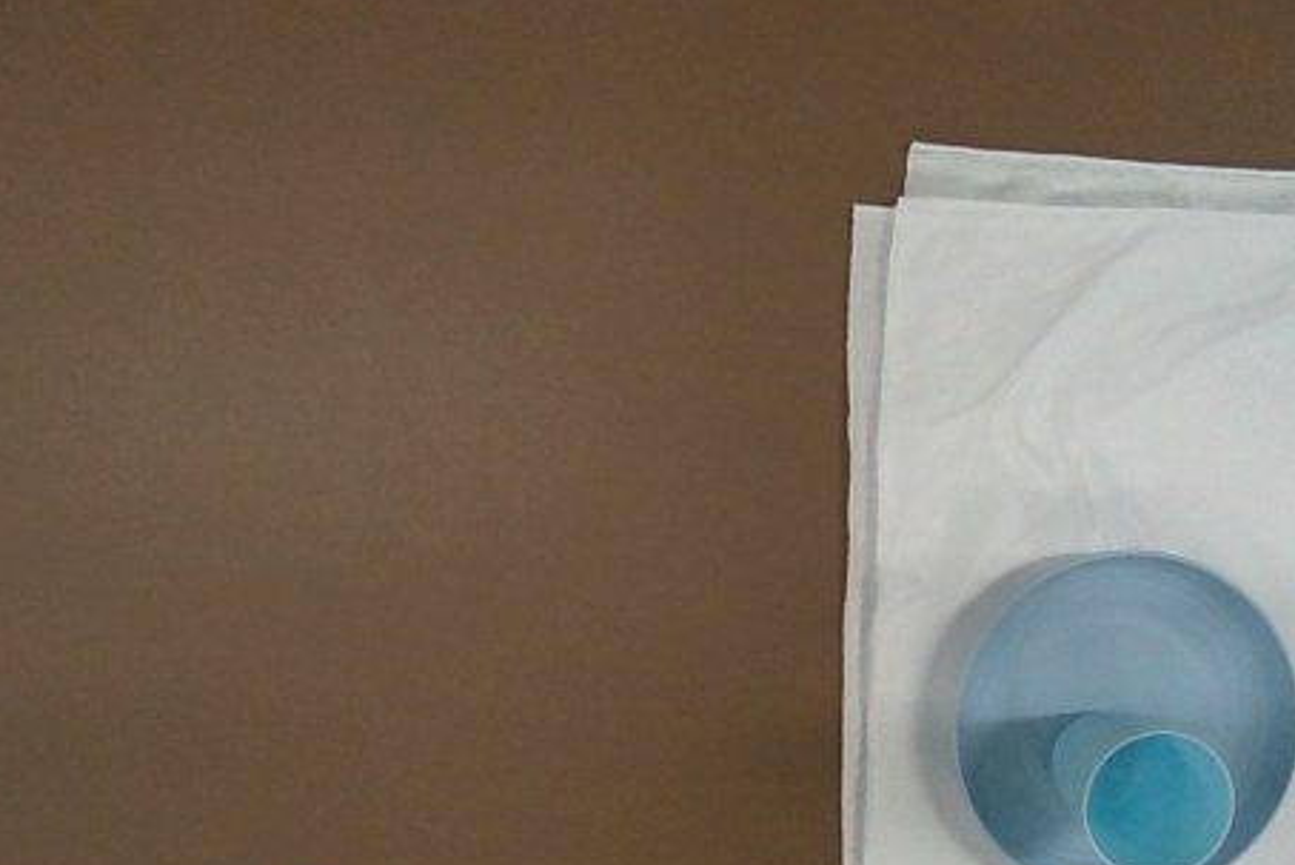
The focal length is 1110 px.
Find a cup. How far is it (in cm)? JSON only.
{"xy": [1156, 803], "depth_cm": 58.9}
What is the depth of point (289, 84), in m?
0.605
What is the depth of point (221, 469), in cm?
61.3
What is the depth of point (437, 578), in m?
0.621
